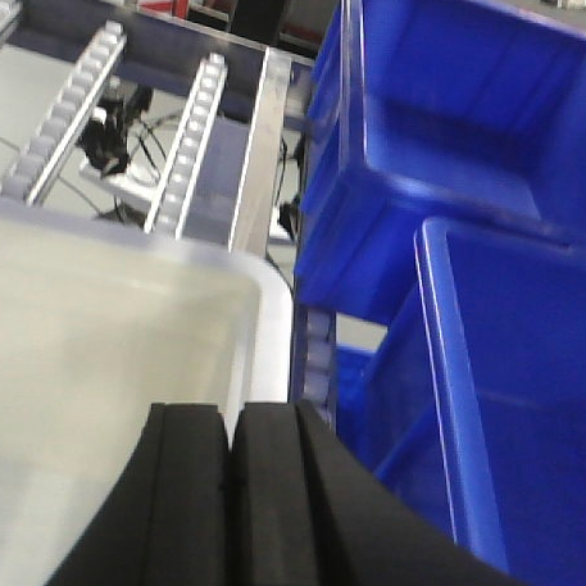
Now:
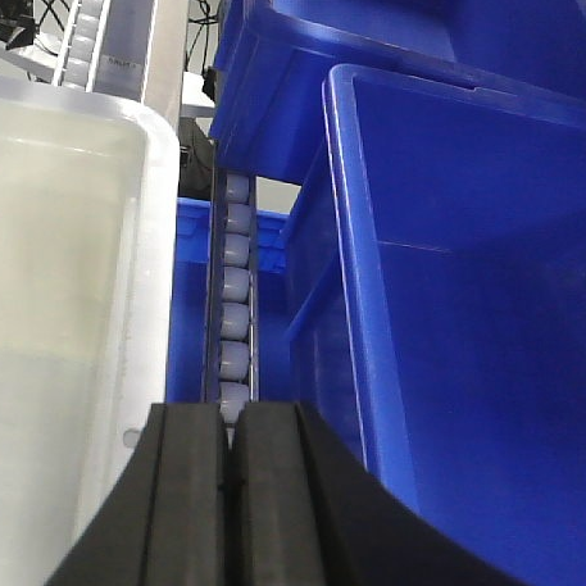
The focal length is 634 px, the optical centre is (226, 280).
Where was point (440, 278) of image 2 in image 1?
[530, 436]
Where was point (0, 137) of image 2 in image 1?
[123, 281]
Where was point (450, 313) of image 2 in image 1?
[542, 475]
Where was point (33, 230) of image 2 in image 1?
[137, 365]
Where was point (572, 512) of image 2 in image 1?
out of view
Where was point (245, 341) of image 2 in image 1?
hidden
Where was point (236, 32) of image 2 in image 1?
[328, 182]
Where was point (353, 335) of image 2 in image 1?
[454, 503]
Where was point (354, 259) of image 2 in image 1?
[454, 419]
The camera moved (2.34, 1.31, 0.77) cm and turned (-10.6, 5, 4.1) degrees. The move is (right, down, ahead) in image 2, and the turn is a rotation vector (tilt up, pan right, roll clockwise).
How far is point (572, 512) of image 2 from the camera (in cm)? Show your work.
Match in image 1: out of view, so can't triangulate
Depth ≈ 48.7 cm
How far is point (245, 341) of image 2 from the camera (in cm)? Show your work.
Match in image 1: hidden, so can't triangulate
Depth ≈ 51.7 cm
